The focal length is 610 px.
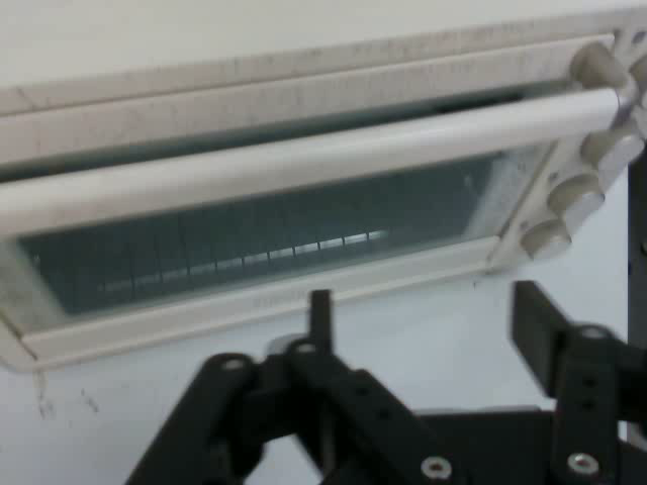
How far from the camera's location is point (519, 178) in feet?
1.25

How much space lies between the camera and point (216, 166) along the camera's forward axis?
275 mm

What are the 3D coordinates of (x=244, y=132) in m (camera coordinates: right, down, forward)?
(-0.040, -0.055, 0.306)

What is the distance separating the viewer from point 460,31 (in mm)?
294

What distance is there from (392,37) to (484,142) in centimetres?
6.8

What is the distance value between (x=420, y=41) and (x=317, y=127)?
2.56 inches

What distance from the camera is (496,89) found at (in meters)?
0.33

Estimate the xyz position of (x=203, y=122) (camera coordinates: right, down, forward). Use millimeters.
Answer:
(-58, -57, 293)

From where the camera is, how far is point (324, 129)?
1.040 ft

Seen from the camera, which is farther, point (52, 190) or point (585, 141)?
point (585, 141)

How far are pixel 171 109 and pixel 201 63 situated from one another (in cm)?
2.7

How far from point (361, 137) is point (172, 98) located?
0.292 feet

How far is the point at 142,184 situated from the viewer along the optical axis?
0.27 metres

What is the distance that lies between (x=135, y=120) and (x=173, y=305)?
152 millimetres

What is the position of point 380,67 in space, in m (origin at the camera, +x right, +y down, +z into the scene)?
(0.027, -0.085, 0.296)

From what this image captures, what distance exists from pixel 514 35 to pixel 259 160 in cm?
14.1

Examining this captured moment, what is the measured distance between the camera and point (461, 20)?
0.965 feet

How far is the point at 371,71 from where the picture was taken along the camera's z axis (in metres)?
0.30

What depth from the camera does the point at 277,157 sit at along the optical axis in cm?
28.1
